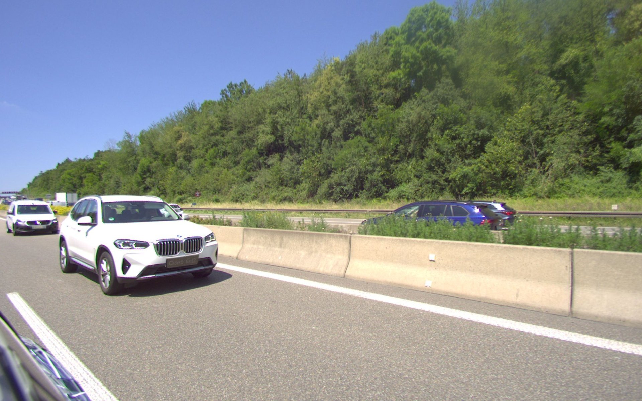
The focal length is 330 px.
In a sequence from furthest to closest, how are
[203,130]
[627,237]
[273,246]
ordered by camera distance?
1. [203,130]
2. [273,246]
3. [627,237]

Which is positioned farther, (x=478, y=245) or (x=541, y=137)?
(x=541, y=137)

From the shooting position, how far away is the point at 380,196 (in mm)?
37949

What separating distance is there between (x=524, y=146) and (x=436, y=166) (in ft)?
25.1

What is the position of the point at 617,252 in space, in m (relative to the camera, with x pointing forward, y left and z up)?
(4.04, -3.65, -0.63)

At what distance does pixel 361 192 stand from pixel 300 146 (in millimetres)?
19630

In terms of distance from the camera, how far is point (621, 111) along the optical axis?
25450 millimetres

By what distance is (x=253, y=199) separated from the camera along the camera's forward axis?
5429 cm

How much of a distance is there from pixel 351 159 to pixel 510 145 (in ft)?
54.5

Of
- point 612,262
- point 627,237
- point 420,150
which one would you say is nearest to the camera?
point 612,262

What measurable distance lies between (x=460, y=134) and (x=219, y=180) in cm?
4546

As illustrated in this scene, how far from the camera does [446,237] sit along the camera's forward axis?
6.35 m

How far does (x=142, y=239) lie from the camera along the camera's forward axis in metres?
6.52

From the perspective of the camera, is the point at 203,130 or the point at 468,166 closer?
the point at 468,166

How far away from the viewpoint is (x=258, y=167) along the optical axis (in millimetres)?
59266

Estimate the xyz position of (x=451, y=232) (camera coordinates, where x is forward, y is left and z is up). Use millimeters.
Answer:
(6337, -2579, -603)

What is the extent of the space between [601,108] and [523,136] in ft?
18.0

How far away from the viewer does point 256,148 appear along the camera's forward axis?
57.1 metres

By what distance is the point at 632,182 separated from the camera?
23861 mm

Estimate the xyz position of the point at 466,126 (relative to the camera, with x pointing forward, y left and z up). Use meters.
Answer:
(33.82, -15.24, 7.18)

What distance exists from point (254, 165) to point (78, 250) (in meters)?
52.6

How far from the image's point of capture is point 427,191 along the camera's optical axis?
32967mm
